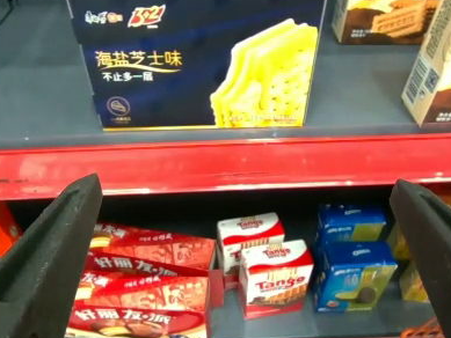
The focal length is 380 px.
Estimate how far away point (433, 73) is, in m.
0.29
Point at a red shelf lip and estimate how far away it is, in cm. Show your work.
Pixel: (320, 161)
Edge pixels: (251, 139), (253, 188)
Apparent size = sqrt((253 - 251)**2 + (188 - 139)**2) = 49 px
Actual size ~ 4.4 cm
Depth = focal length * actual size / apparent size = 380 * 4.4 / 49 = 34.1 cm
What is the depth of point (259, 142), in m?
0.32
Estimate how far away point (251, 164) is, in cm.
32.7
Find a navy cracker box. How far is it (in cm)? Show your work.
Pixel: (202, 56)
Edge pixels: (85, 61), (313, 61)
Apparent size = 313 - 85 = 228 px
Actual size ~ 16.5 cm
Depth = focal length * actual size / apparent size = 380 * 16.5 / 228 = 27.5 cm
